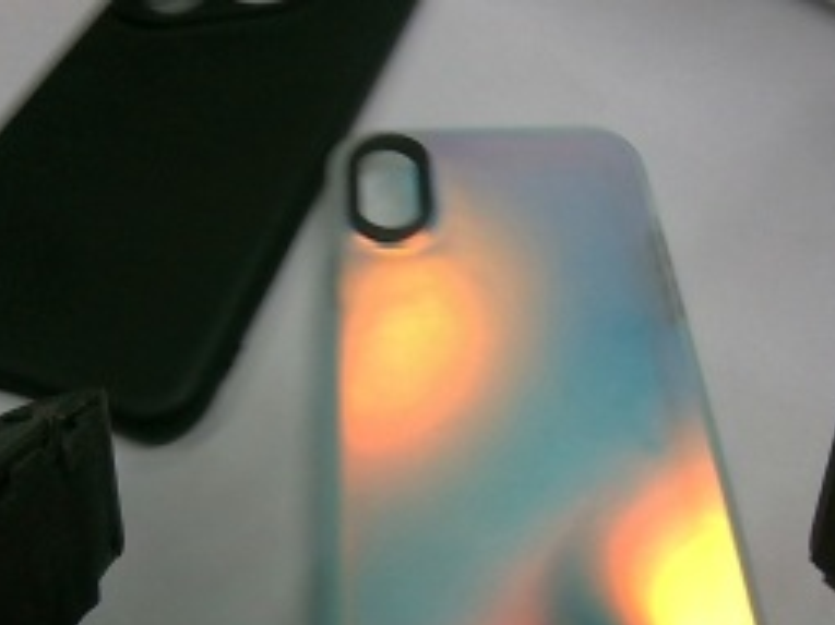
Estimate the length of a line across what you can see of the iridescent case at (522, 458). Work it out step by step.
True span ≈ 7.7 cm
Endpoints: (332, 458), (715, 458)
Apparent span = 715 − 332 = 383 px
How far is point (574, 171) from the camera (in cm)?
17.8
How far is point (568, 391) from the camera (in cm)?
15.0
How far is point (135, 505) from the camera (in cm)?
13.6
